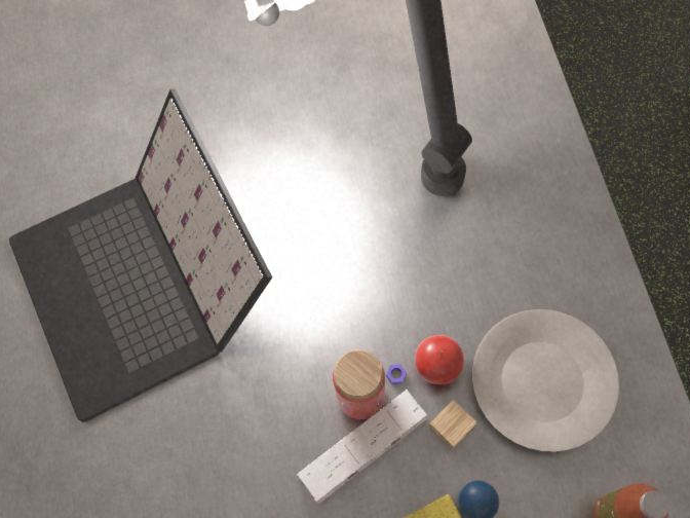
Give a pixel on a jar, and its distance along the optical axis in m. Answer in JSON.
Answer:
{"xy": [359, 383], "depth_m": 1.010}

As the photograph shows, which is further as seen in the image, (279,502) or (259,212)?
(259,212)

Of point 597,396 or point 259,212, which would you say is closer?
point 597,396

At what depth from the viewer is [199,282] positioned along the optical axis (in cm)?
116.8

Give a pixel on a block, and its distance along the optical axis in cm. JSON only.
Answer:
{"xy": [453, 423], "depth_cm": 109.8}

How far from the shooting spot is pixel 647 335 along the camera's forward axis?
45.48 inches

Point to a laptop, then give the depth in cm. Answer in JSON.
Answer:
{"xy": [143, 272], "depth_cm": 121.5}

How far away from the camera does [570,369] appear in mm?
1138

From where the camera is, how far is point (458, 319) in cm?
117.8

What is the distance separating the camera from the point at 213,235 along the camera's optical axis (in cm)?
111.3

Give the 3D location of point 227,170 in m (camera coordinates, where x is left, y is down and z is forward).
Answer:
(0.190, -0.144, 1.291)

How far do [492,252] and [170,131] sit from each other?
512 millimetres

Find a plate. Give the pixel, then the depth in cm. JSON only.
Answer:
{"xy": [545, 380], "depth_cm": 113.3}

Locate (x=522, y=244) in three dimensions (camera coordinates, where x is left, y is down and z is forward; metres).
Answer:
(-0.270, -0.023, 1.218)

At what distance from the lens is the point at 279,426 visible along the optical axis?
3.709 ft

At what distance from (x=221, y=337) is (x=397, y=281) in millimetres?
276

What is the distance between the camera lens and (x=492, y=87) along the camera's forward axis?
4.351 feet

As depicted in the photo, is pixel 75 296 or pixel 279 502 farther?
pixel 75 296

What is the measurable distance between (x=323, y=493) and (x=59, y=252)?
55.5 cm

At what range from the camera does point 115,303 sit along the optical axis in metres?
1.20

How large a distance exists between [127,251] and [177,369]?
208 millimetres
